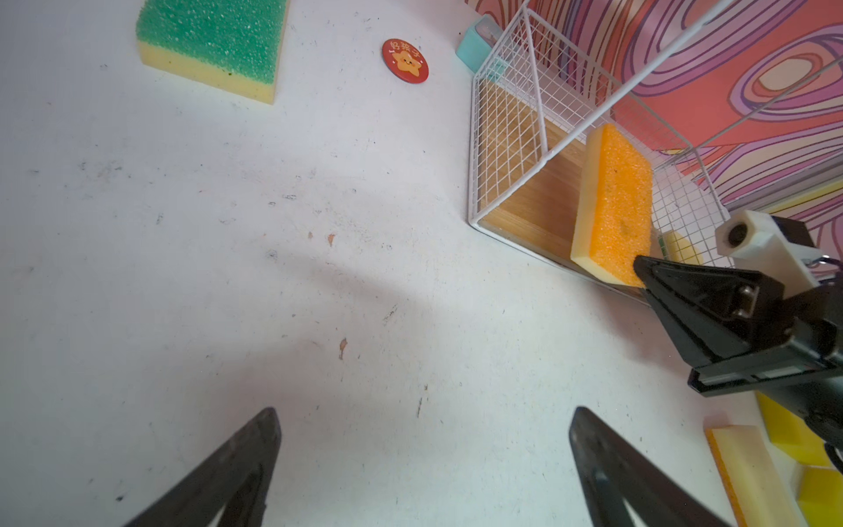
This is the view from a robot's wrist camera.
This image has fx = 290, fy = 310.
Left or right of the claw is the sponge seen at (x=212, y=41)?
Left.
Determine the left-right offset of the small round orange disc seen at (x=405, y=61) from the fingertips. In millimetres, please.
14 millimetres left.
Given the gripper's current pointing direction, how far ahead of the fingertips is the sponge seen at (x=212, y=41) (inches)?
6.2 inches.
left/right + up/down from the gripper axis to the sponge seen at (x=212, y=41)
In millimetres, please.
127 millimetres left / 118 millimetres up.
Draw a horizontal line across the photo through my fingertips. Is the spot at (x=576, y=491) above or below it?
Below.
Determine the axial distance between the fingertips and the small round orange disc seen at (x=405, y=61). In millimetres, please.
277 millimetres.
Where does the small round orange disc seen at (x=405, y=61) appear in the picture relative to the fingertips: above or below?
Above.
